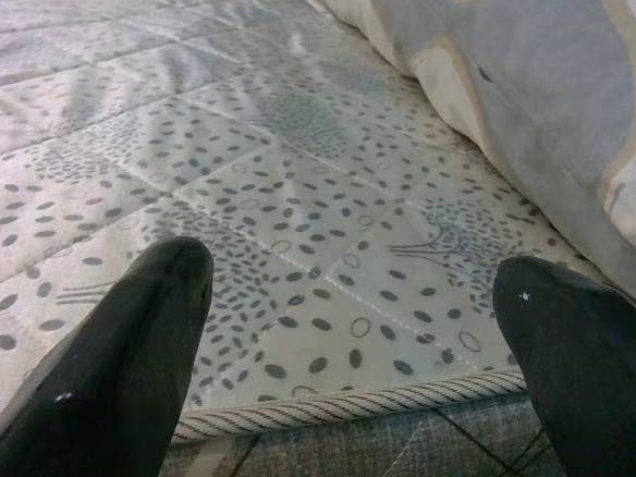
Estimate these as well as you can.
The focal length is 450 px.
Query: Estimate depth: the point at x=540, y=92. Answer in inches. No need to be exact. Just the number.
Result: 10
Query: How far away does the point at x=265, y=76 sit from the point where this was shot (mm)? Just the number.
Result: 405
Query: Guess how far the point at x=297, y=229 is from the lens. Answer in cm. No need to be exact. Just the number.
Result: 24
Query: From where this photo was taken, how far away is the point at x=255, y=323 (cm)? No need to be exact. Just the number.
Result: 19
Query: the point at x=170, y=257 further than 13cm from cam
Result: No
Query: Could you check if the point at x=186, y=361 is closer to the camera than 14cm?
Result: Yes
